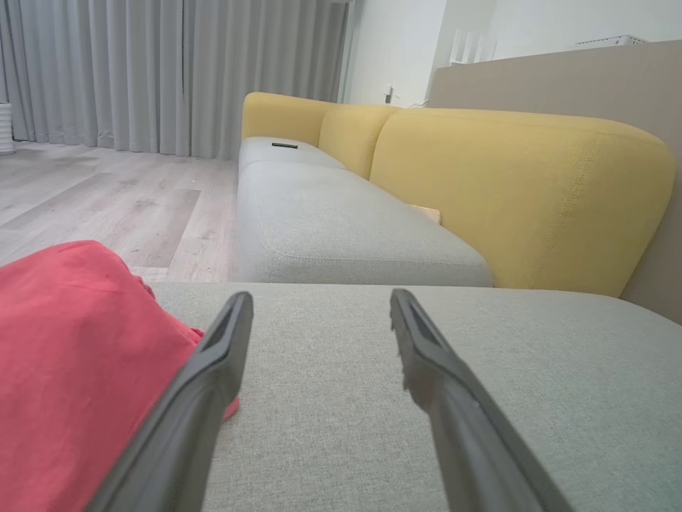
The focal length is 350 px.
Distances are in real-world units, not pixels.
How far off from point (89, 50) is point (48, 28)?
33.7cm

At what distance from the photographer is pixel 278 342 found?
341 millimetres

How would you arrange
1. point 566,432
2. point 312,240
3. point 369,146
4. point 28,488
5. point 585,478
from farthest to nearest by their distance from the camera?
point 369,146, point 312,240, point 566,432, point 585,478, point 28,488

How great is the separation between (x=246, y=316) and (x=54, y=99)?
414.9 centimetres

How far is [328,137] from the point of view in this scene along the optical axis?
2529 millimetres

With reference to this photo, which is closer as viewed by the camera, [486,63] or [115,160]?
[486,63]

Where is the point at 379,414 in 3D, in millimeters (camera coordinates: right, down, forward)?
(31, 128, 276)

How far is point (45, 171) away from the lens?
2190 mm

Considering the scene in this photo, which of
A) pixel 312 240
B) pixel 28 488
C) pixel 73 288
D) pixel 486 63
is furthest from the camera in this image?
pixel 486 63

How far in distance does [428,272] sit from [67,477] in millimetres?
696

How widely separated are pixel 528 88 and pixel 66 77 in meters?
3.700

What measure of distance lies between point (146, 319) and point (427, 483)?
216mm

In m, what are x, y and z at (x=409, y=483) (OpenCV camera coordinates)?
(0.047, 0.154, 0.229)

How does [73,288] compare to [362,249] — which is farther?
[362,249]

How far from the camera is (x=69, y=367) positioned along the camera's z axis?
0.171 meters

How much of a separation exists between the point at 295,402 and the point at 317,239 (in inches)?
19.15

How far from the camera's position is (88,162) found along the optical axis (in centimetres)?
257.8

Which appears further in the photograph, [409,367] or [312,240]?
[312,240]

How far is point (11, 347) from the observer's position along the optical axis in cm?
16.2

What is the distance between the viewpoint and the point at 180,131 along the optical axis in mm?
3358

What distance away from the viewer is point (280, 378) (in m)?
0.295

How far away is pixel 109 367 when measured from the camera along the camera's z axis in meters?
0.189

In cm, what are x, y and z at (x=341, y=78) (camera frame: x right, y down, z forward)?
(0.1, -178.8, 356.7)
